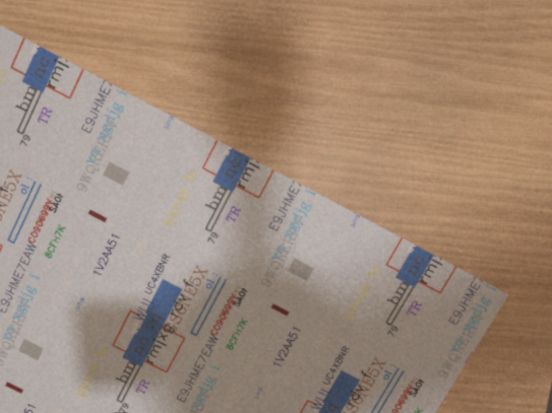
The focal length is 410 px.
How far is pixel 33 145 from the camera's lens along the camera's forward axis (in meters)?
0.17

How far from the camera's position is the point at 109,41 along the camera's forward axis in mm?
169

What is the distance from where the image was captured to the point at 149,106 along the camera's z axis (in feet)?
0.56

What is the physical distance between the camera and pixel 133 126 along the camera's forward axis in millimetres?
173

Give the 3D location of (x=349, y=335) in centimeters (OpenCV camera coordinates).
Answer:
(3.3, 5.8, 18.5)

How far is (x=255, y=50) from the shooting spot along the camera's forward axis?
0.562 ft

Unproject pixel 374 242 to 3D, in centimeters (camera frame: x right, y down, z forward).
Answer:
(4.3, 1.6, 18.1)

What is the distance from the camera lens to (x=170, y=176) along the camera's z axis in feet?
0.58

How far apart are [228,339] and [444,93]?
0.465 ft

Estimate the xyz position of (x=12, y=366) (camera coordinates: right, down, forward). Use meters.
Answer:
(-0.121, 0.074, 0.183)

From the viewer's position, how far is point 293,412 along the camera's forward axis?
0.19m

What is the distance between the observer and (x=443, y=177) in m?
0.18

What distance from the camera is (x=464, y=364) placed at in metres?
0.19
